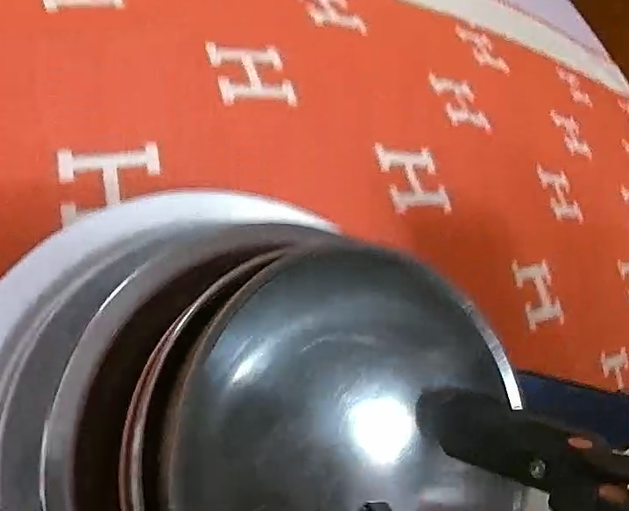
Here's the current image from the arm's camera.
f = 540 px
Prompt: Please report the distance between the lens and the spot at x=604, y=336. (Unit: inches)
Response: Its depth is about 14.4 inches.

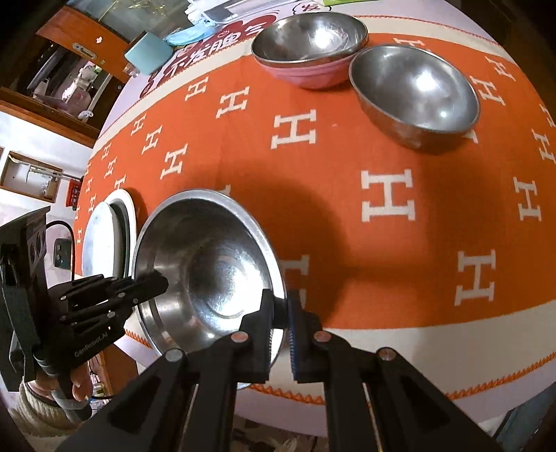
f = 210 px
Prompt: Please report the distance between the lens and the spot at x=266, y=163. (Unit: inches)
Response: Its depth is about 7.9 inches.

